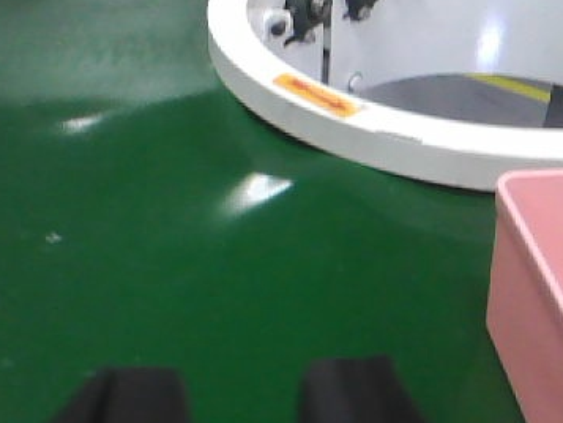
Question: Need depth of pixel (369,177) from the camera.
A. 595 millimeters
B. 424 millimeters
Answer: A. 595 millimeters

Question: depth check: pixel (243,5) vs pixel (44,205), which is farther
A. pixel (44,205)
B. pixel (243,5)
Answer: B. pixel (243,5)

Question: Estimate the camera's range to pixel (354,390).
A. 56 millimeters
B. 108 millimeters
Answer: B. 108 millimeters

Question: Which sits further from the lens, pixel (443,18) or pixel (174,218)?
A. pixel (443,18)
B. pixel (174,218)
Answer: A. pixel (443,18)

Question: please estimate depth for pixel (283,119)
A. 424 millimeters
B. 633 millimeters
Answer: B. 633 millimeters

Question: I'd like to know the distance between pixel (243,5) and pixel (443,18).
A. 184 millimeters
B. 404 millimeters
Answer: B. 404 millimeters

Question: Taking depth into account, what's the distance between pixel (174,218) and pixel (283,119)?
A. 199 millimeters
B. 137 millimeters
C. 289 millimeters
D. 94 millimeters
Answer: B. 137 millimeters

